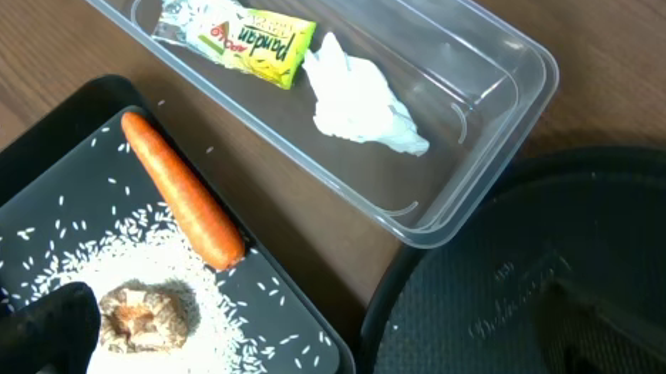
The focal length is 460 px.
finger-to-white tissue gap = 22.8 cm.
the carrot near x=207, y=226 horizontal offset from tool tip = 7.3 cm to the left.
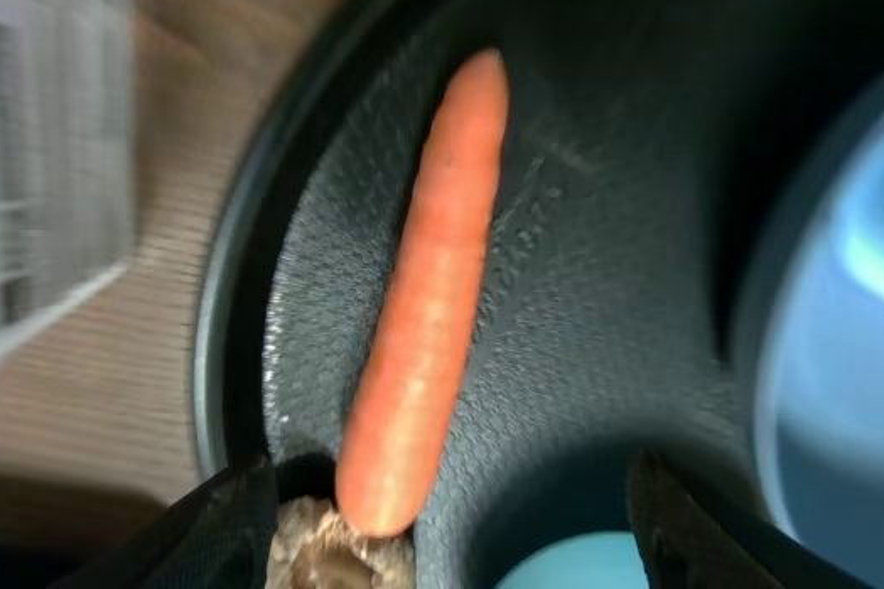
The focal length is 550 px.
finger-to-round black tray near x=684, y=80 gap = 13.0 cm.
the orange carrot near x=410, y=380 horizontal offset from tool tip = 1.2 cm to the left.
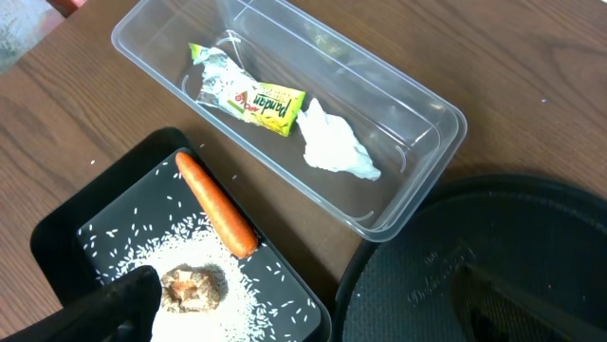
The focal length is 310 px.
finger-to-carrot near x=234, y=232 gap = 22.6 cm.
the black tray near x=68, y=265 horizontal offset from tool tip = 25.2 cm to the left.
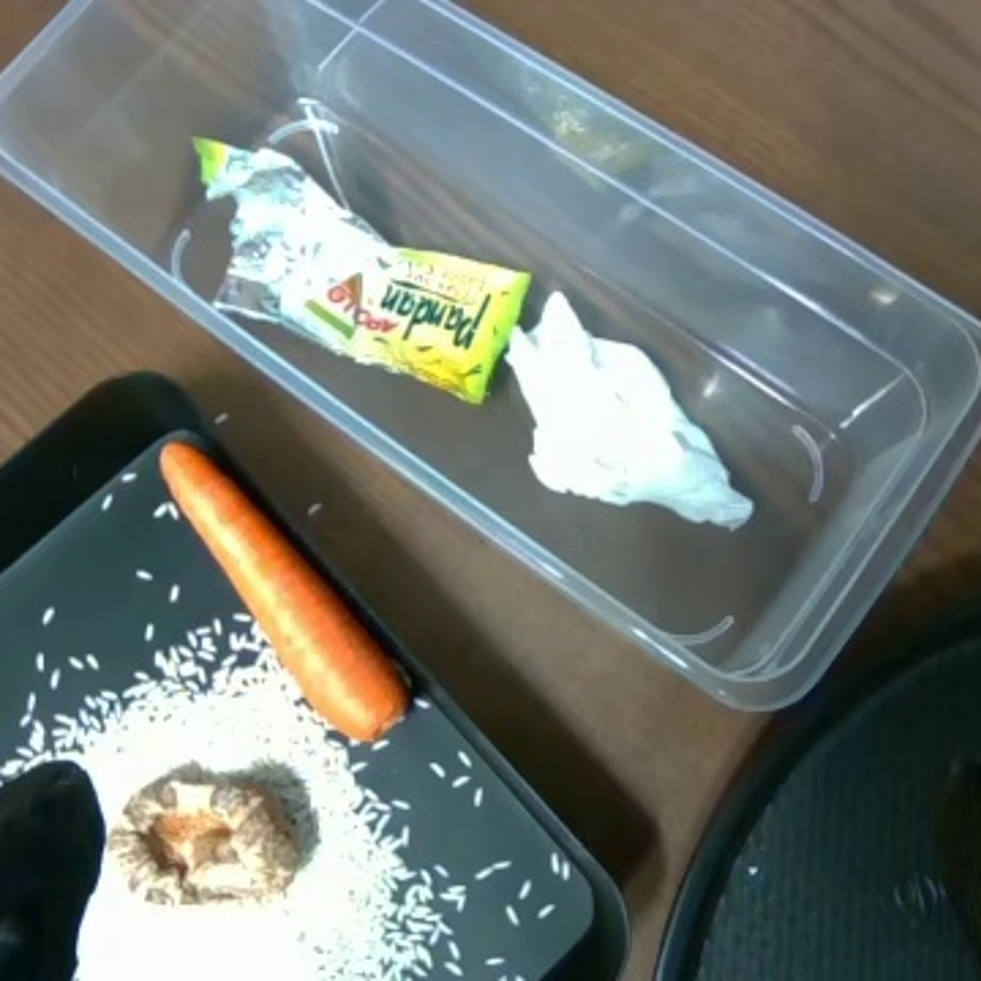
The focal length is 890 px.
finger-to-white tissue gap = 23.1 cm.
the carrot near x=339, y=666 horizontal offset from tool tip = 6.2 cm to the left.
